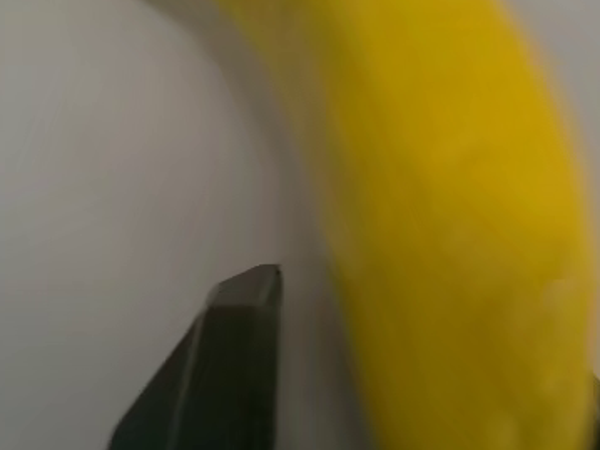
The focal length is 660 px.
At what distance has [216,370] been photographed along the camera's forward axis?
6.8 cm

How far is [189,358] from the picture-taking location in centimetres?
7.0

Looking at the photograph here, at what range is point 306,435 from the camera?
7.3 centimetres

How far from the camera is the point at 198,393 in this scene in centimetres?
6.6

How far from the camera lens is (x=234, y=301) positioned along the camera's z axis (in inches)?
3.01

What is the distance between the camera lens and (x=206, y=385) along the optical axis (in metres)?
0.067
